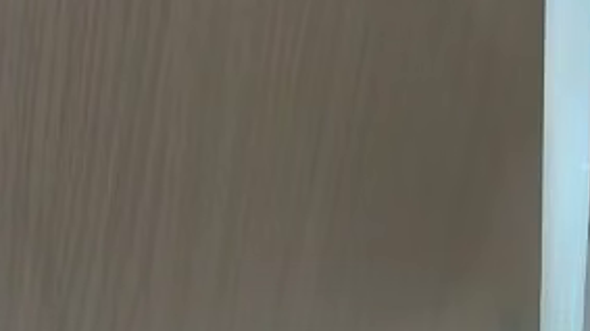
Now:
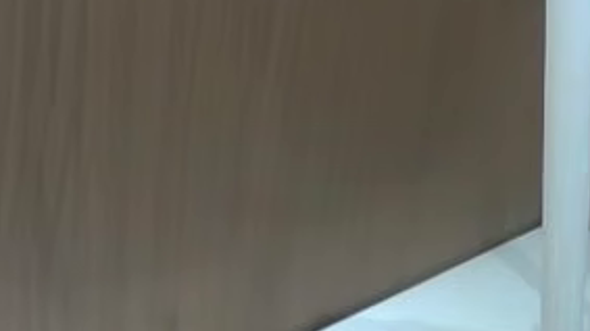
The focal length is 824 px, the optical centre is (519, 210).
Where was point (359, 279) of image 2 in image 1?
out of view
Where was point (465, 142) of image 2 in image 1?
[485, 267]
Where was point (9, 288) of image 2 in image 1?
out of view
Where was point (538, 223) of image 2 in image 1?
out of view
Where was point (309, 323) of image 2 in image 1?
out of view
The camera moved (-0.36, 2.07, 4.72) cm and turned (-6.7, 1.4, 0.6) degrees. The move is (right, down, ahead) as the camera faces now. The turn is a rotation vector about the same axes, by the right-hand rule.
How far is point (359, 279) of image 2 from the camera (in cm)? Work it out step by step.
Match in image 1: out of view, so can't triangulate
Depth ≈ 58.3 cm
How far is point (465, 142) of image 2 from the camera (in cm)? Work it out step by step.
Match in image 1: (485, 267)
Lens distortion: small
Without the rotation = (485, 267) rotated by (6.7, -1.4, -0.6) degrees = (465, 171)
Disparity in y = 171 - 142 = 29 px
Pixels from centre = 171 - 210 = -39 px
Depth = (focal length * move down - pixels from centre * move ahead) / disparity = (824 * 2.07 - (-39) * 4.72) / 29 = (1705.68 - (-184.08)) / 29 = 1889.76 / 29 = 65.2 cm
